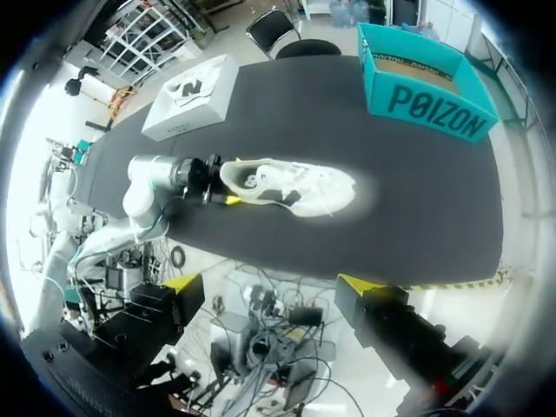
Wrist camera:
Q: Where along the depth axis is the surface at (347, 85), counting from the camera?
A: 16.6 inches
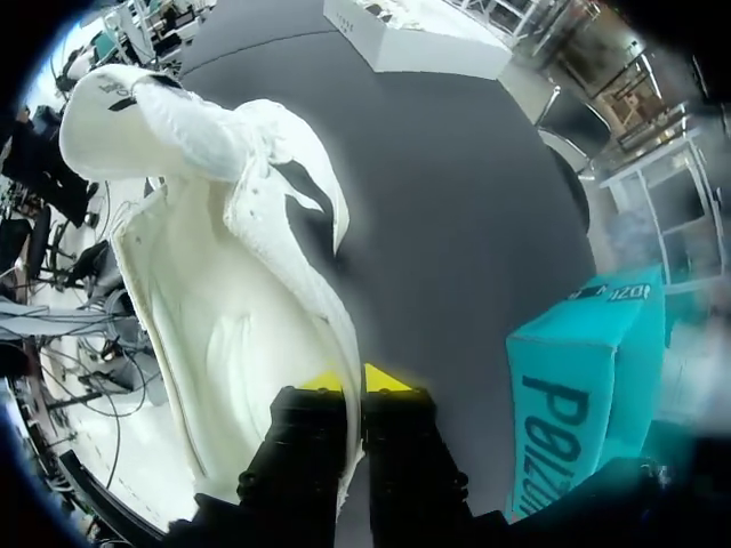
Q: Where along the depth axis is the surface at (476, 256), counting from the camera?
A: 10.3 inches
